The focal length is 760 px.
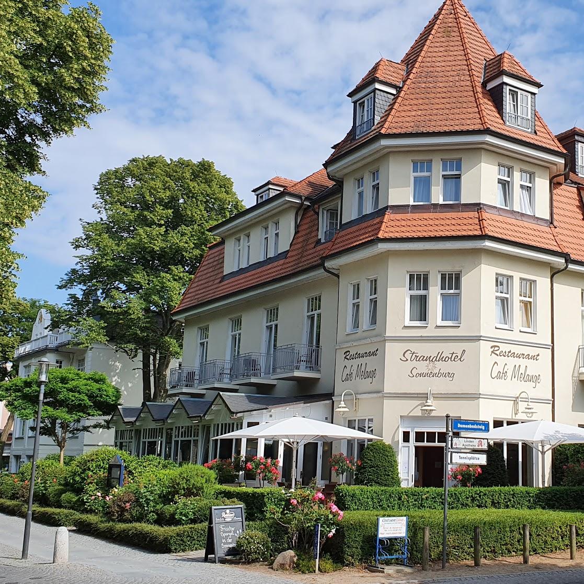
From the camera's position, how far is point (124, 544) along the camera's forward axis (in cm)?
1791

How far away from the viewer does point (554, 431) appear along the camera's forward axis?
18.4 m

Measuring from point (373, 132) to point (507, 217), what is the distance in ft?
16.1

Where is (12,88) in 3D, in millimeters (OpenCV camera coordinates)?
(-7691, -5603, 20922)

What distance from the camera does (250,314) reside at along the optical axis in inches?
1196

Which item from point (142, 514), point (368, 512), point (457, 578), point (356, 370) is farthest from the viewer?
point (356, 370)

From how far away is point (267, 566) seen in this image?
583 inches

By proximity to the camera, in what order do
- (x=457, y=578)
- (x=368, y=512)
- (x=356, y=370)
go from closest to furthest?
(x=457, y=578), (x=368, y=512), (x=356, y=370)

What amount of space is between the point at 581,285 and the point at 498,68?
7.22 metres

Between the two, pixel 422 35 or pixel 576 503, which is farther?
pixel 422 35

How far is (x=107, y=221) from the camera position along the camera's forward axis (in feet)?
130

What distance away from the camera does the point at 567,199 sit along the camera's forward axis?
24750 millimetres

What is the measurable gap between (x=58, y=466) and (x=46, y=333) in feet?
81.1

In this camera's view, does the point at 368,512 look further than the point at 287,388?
No

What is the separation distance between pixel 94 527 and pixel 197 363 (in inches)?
589

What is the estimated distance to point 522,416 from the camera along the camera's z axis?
21.1 m

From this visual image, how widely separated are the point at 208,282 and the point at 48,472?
11.3m

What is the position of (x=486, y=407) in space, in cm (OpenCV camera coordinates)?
(523, 309, 2041)

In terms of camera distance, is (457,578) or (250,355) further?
(250,355)

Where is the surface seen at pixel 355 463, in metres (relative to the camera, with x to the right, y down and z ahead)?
(1.71, 4.60, 20.36)

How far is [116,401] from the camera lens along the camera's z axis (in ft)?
106

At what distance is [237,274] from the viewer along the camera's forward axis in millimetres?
31828

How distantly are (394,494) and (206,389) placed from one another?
13917 millimetres
